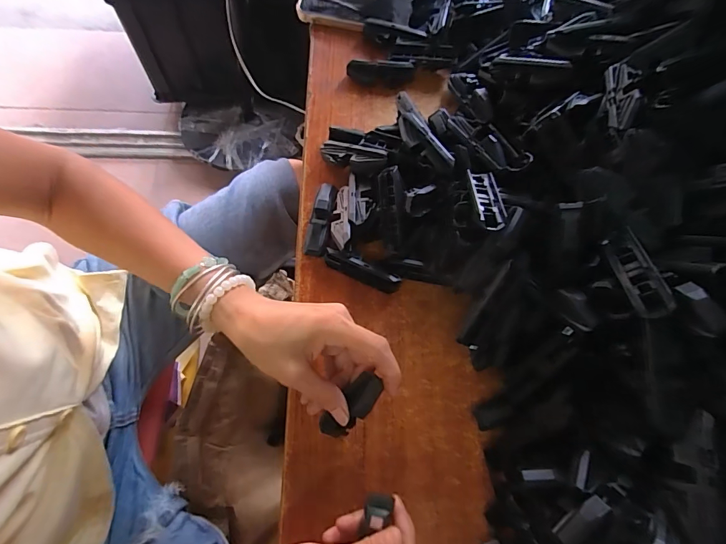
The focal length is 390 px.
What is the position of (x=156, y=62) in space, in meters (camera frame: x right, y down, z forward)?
(-0.525, -0.531, 1.003)

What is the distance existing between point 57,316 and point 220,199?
0.196m

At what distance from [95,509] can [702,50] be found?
24.60 inches

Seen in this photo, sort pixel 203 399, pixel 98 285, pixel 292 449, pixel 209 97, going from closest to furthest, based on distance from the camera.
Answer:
1. pixel 292 449
2. pixel 98 285
3. pixel 203 399
4. pixel 209 97

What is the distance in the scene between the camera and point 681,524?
21.3cm

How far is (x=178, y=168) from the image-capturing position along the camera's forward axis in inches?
41.71

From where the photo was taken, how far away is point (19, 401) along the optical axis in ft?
0.754

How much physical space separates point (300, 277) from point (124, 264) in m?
0.144

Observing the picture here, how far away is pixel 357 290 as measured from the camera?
0.363 m

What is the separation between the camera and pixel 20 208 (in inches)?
11.62

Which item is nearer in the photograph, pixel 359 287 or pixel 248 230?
pixel 359 287

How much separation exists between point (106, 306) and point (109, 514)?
0.656 ft

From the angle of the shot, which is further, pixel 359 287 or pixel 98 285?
pixel 98 285

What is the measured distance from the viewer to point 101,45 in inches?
47.43

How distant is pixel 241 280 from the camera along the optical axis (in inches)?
12.32

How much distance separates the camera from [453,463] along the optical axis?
1.046 feet

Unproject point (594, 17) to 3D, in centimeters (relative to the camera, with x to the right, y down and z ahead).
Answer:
(20.6, -22.6, 35.1)

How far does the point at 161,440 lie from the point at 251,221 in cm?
36.7

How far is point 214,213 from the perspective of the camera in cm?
45.6

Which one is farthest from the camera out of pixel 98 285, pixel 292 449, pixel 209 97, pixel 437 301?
pixel 209 97

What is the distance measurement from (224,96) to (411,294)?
97.0 centimetres

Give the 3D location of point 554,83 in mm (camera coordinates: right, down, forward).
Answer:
(170, -168, 351)
